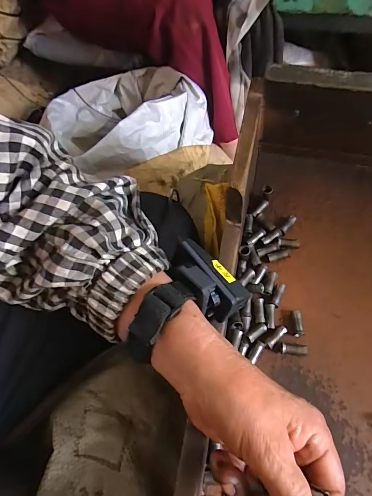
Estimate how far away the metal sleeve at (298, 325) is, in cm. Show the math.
Edge pixels: (295, 309), (299, 336)
Actual span ≈ 2.7 cm
Span in the image = √((299 - 295)² + (336 - 309)²) = 27 px
Focal length ≈ 340 px
Depth = focal length × actual span / span in the image = 340 × 2.7 / 27 = 34.0 cm
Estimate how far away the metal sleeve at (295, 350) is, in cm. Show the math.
Edge pixels: (280, 348), (307, 351)
Actual span ≈ 2.6 cm
Span in the image = √((307 - 280)² + (351 - 348)²) = 27 px
Depth = focal length × actual span / span in the image = 340 × 2.6 / 27 = 32.7 cm
